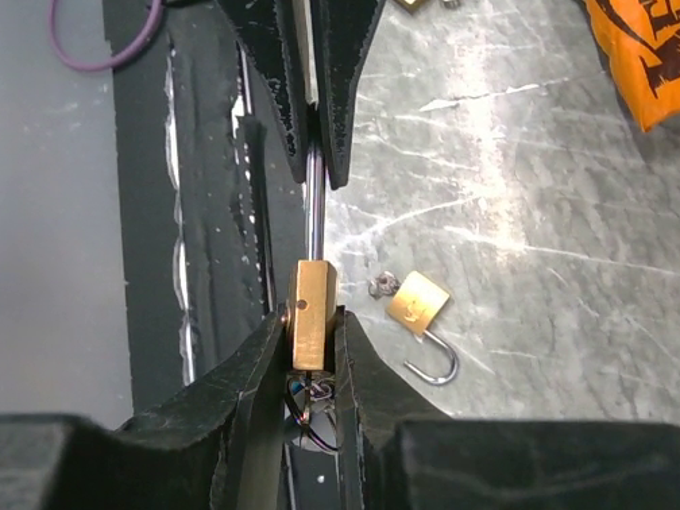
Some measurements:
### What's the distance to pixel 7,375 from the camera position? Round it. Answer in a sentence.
From where the picture was taken, pixel 7,375 is about 43 cm away.

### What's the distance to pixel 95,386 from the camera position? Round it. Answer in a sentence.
From where the picture was taken, pixel 95,386 is about 42 cm away.

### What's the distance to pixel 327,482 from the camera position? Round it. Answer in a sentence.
From where the picture was taken, pixel 327,482 is about 38 cm away.

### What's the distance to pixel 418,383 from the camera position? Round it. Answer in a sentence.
From where the picture was taken, pixel 418,383 is about 37 cm away.

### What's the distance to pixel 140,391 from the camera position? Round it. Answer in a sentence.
From where the picture was taken, pixel 140,391 is about 41 cm away.

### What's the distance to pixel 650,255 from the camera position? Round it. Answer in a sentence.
From where the picture was taken, pixel 650,255 is about 36 cm away.

